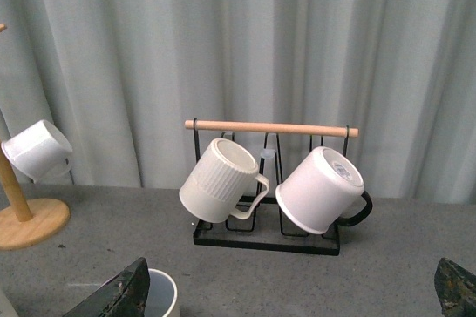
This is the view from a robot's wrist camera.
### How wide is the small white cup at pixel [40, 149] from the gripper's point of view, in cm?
about 8.4 cm

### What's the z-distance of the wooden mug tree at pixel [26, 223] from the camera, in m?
about 0.575 m

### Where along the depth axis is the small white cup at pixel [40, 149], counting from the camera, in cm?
about 50.7 cm

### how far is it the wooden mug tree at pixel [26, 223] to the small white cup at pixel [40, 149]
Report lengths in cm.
about 15.0 cm

